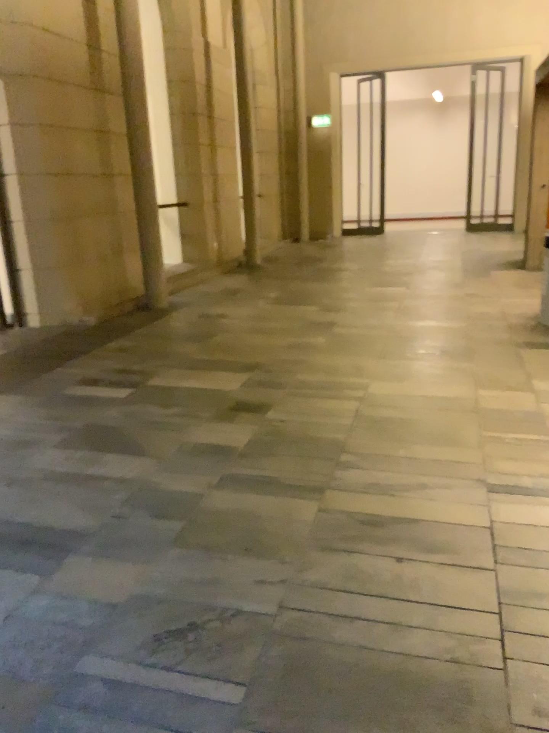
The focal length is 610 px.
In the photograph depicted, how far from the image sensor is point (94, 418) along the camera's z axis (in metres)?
3.22

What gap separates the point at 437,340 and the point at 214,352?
161 centimetres

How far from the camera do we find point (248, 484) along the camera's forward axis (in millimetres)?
2490

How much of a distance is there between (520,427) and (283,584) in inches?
65.1

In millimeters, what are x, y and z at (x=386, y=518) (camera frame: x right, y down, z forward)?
(403, 571, 2195)

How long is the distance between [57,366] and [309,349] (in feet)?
5.61

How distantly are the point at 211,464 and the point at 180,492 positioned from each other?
0.27 m

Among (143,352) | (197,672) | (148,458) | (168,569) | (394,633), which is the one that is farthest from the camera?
(143,352)

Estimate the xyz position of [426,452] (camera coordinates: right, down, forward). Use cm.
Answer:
(67, 41, 271)

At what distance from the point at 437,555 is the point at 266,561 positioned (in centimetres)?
55

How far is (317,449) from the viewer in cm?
277

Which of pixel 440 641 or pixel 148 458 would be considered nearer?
pixel 440 641

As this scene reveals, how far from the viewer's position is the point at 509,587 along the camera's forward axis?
71.1 inches

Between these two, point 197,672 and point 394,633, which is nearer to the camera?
point 197,672

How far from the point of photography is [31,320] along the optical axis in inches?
195

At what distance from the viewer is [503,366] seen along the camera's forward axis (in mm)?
3881

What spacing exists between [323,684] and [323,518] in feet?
2.51

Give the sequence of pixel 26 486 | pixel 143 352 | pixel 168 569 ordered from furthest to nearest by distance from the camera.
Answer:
pixel 143 352 > pixel 26 486 > pixel 168 569

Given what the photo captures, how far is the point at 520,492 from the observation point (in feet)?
7.73

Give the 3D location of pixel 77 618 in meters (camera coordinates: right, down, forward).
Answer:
(-0.55, 0.73, 1.73)

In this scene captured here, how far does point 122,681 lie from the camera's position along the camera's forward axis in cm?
151

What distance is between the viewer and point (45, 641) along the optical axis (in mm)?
1655
